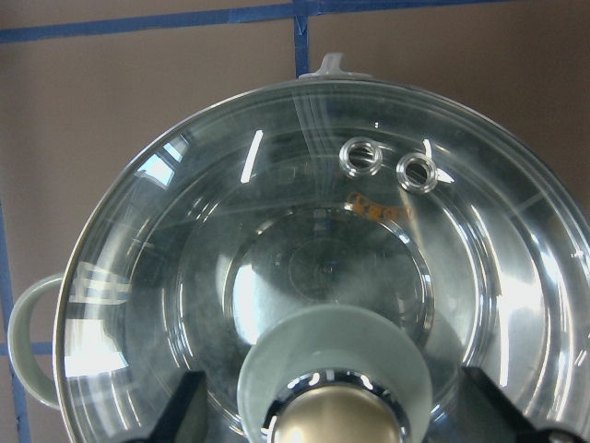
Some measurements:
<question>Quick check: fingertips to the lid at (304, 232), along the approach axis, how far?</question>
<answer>11.9 cm</answer>
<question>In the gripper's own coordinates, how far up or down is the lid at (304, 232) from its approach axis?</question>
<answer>Up by 4.1 cm</answer>
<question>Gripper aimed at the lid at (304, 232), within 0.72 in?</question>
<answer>No</answer>
